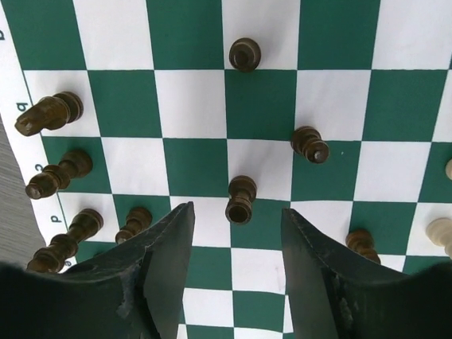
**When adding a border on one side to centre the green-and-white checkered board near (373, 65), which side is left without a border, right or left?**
Left

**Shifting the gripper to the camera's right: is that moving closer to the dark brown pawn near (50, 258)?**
No

